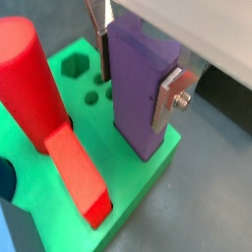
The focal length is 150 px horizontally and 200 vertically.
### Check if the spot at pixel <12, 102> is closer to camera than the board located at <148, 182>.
Yep

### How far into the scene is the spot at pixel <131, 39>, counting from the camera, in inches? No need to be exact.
5 inches

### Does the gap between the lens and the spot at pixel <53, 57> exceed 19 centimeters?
Yep

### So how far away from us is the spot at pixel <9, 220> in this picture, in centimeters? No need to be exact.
11 centimeters

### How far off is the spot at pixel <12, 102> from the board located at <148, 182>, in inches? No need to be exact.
6 inches

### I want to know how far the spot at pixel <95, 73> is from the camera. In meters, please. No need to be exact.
0.25 meters

